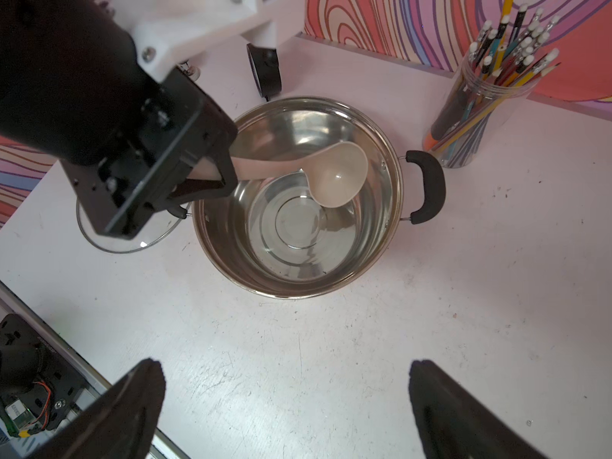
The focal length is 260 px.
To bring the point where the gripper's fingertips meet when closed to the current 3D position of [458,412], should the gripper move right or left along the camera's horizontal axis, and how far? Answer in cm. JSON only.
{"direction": "right", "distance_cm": 4.9}

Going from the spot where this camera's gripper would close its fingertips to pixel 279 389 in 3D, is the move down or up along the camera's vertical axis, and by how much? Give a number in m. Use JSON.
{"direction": "down", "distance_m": 0.158}

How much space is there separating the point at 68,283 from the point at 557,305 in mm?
764

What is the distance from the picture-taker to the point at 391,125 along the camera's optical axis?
482 mm

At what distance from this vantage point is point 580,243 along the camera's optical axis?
38.8 cm

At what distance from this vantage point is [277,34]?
0.421 ft

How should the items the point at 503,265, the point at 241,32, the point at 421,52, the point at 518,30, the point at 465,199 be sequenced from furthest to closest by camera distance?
the point at 421,52, the point at 465,199, the point at 503,265, the point at 518,30, the point at 241,32

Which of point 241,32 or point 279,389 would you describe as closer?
point 241,32

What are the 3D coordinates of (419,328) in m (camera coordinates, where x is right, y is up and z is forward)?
(0.156, -0.129, 0.369)

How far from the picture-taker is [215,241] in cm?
33.0

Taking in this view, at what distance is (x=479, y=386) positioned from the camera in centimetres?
34.2

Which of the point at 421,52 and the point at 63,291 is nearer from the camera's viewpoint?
the point at 63,291

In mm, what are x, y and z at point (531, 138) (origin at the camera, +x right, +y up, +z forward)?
(370, 140, 447)

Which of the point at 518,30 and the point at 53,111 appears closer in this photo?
the point at 53,111

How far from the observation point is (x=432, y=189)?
0.984ft

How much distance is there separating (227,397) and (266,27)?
404 millimetres

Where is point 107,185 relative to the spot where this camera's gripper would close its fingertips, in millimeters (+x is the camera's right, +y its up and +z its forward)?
(-76, 67, 5)

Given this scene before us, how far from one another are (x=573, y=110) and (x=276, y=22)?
1.915 feet

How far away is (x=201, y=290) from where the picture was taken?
0.412 metres

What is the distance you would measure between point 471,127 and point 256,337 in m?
0.414

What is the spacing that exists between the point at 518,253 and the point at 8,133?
51.6 cm

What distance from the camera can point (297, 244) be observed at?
42.5 cm

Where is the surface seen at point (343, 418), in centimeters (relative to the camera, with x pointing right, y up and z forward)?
(4.8, -23.2, 34.1)

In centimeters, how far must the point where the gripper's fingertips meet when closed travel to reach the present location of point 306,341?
29.7

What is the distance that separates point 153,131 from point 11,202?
0.718 meters

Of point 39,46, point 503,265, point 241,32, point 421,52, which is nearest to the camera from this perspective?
point 39,46

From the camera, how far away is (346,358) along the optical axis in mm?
363
